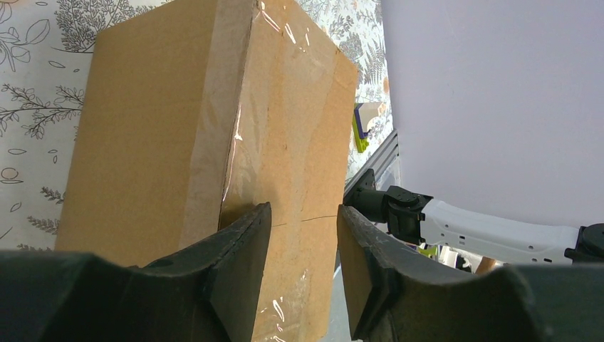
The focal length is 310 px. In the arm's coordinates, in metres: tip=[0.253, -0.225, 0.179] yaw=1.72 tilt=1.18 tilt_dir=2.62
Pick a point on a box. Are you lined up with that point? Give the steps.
Box: at (214, 135)
Going straight down, the gripper lands at: (276, 209)
Error right in the picture ≈ -0.031 m
Error up in the picture ≈ 0.036 m
Picture right, in the arm's axes = (cos(yaw), sin(yaw)) = (cos(1.72), sin(1.72)) = (-0.149, 0.989)
Picture up, in the arm's axes = (-sin(yaw), cos(yaw)) = (-0.989, -0.149)
Move = error right × picture right + error up × picture up = -0.031 × (-0.149, 0.989) + 0.036 × (-0.989, -0.149) = (-0.031, -0.036) m
New position = tip + move = (0.253, -0.225) + (-0.031, -0.036) = (0.222, -0.261) m
Length of the move = √((-0.031)² + (-0.036)²) = 0.048 m
Lined up (within 0.02 m)? 0.048 ≥ 0.02, so no
